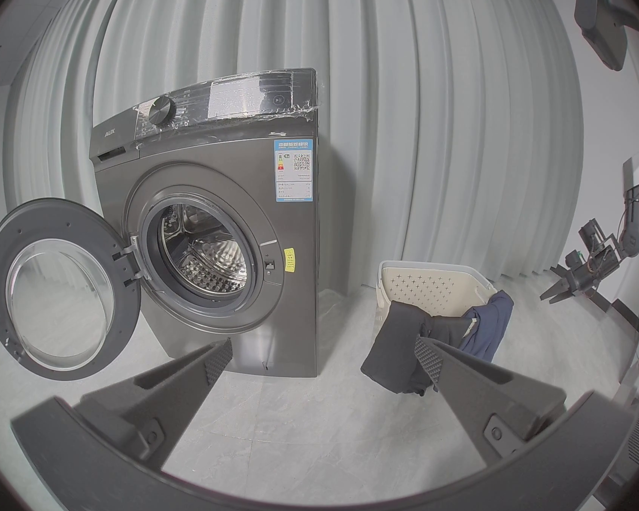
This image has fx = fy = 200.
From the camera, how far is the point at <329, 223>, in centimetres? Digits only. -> 90.7
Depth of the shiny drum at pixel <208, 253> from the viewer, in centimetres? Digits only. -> 72.0
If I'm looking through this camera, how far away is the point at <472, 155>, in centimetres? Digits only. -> 72.6
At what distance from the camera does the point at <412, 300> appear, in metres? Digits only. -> 0.716
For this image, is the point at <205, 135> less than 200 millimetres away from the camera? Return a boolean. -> False
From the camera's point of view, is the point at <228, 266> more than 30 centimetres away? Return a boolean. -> True
